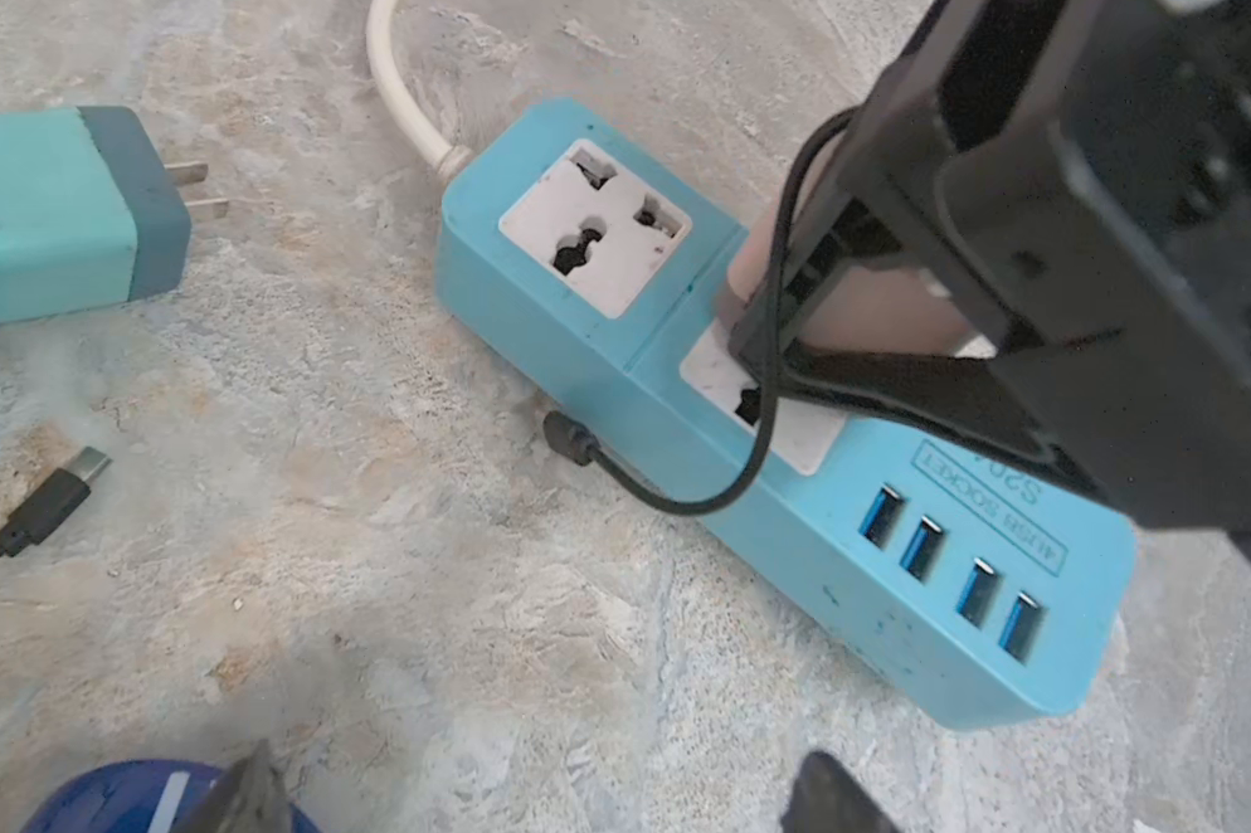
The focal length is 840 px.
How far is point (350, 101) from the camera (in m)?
0.265
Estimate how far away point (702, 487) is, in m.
0.195
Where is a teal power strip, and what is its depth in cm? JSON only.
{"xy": [945, 561], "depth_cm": 18.0}
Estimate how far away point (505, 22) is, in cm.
29.8
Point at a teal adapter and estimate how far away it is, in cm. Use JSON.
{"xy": [64, 225], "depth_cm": 18.4}
